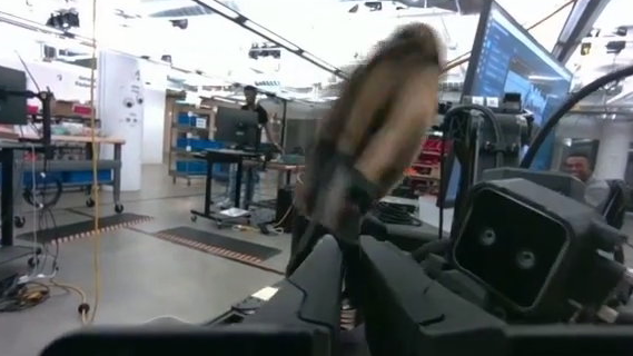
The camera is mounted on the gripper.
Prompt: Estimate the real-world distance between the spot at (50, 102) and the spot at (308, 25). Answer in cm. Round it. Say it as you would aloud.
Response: three hundred eight centimetres

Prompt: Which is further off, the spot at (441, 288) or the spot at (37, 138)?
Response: the spot at (37, 138)

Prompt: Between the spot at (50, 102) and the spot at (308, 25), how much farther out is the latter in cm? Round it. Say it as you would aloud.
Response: one hundred ninety-eight centimetres

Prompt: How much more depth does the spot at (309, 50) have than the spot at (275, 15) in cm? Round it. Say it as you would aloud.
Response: sixty-nine centimetres

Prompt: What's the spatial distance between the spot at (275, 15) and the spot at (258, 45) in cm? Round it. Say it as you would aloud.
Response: one hundred three centimetres

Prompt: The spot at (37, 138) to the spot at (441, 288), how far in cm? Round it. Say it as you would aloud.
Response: three hundred forty-seven centimetres

